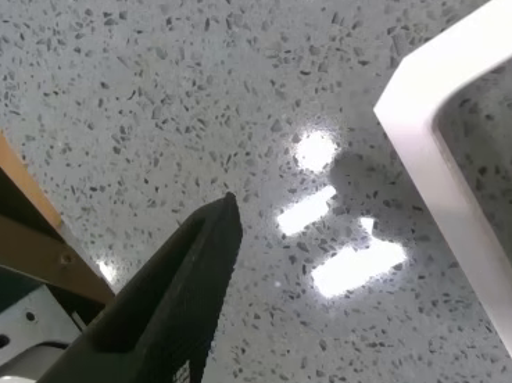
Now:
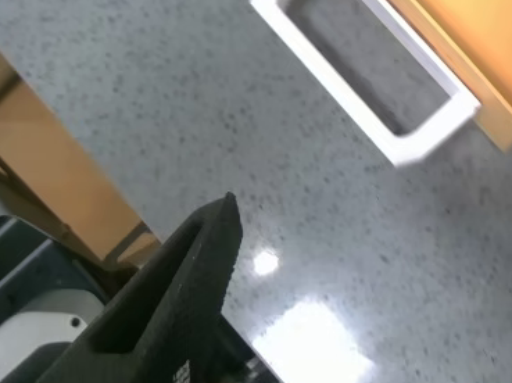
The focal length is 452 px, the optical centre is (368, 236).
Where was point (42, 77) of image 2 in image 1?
[4, 100]
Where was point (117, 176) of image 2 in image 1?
[119, 284]
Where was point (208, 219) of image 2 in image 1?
on the gripper
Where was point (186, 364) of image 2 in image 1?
on the gripper
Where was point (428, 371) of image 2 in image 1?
out of view
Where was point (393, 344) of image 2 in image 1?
out of view
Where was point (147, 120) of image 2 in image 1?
[166, 213]
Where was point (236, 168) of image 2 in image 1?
[299, 326]
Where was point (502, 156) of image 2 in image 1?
out of view
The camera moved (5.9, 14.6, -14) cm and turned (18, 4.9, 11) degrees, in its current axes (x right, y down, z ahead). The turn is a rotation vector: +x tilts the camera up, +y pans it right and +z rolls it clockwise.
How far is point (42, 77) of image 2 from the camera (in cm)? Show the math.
In image 1: (4, 100)
Lens distortion: too large to triangulate
Estimated depth ≈ 32.0 cm
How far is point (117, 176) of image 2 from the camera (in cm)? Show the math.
In image 1: (119, 284)
Lens distortion: small
Corrected for the turn = (119, 284) rotated by (-18, -4.9, -11) degrees = (65, 506)
Disparity in y = 506 - 176 = 330 px
Pixels from centre = 506 - 236 = 270 px
Depth = (focal length * move down - pixels from centre * move ahead) / disparity = (452 * 14.6 - 270 * (-14)) / 330 = (6599.2 - (-3780)) / 330 = 10379.2 / 330 = 31.5 cm
